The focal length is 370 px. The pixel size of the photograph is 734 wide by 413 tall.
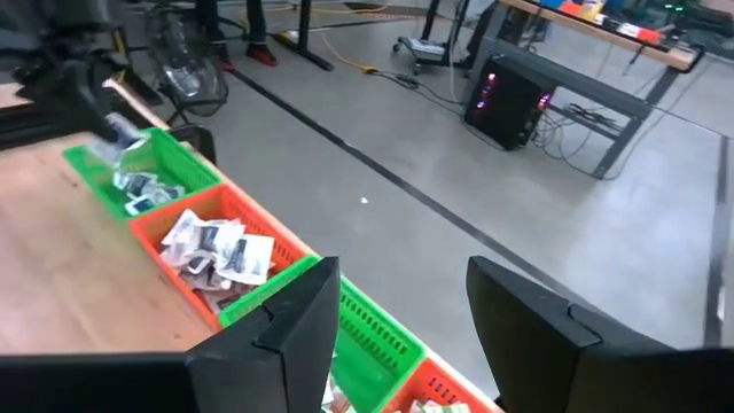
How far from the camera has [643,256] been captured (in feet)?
6.636

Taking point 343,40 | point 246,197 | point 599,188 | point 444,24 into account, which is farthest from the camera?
point 444,24

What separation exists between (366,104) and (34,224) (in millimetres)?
2449

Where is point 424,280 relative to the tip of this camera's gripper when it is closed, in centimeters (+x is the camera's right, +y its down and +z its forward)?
(20.6, 29.6, 147.3)

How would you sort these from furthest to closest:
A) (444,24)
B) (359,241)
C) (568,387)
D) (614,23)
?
1. (444,24)
2. (614,23)
3. (359,241)
4. (568,387)

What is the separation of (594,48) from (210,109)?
111.66 inches

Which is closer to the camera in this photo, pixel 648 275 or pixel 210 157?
pixel 210 157

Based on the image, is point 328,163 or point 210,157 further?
point 328,163

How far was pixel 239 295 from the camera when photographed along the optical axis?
0.374 meters

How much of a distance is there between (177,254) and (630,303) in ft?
6.510

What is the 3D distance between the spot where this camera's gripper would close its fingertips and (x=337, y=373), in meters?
0.283

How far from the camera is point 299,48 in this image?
123.02 inches

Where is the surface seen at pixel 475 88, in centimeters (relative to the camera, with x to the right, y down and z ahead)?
(74.6, -86.5, 273.3)

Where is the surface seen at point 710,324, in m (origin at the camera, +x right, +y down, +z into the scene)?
(1.581, 0.554, 1.732)

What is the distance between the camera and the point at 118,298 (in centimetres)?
36.6

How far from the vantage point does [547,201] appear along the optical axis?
88.47 inches

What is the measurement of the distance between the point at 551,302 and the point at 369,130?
7.989 feet

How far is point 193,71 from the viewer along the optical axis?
6.196ft

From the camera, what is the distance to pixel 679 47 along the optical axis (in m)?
2.163

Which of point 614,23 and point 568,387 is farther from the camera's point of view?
point 614,23

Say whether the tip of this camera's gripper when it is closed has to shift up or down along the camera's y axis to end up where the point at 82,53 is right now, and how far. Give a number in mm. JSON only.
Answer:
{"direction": "up", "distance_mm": 165}

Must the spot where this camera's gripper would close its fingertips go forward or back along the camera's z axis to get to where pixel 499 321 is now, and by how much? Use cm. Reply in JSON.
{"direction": "back", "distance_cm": 2.5}

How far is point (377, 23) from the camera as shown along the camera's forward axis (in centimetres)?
424.9

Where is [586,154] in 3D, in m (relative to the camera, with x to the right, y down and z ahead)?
(1.605, -0.393, 2.792)

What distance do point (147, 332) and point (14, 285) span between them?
0.458 ft

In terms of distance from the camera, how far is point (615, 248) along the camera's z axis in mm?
2025

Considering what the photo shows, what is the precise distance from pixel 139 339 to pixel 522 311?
0.378 m
